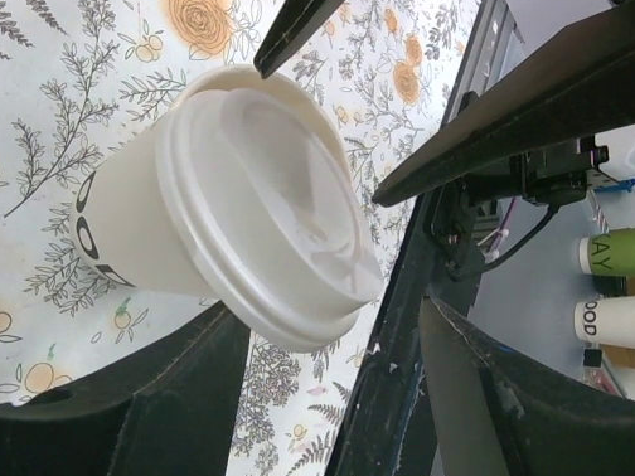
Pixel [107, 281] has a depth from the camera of 10 inches.
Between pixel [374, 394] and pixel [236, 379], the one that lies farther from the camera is pixel [374, 394].
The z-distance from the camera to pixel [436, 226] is 18 inches.
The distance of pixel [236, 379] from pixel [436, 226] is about 14 inches.
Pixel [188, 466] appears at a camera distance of 4 inches.
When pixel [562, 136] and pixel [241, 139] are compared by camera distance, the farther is pixel [241, 139].
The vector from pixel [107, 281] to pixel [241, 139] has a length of 6 inches.
